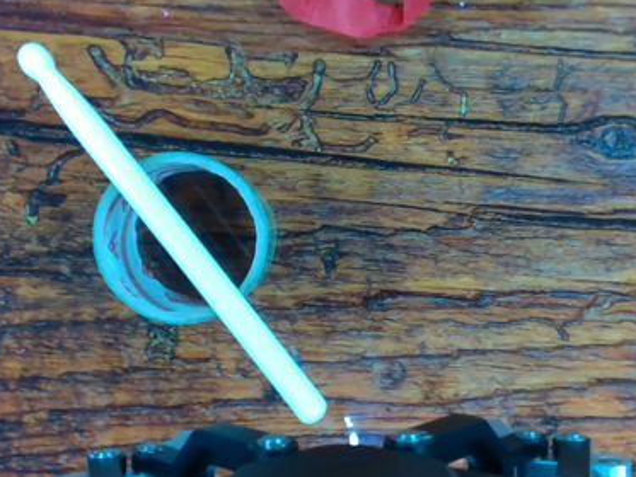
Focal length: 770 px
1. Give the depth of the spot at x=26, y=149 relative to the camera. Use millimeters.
That's 437mm.
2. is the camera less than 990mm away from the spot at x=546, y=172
yes
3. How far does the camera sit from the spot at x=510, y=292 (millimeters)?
About 435mm.
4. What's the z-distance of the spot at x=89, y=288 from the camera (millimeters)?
Approximately 439mm.
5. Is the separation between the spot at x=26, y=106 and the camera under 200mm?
no
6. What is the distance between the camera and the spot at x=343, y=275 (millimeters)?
That's 437mm.
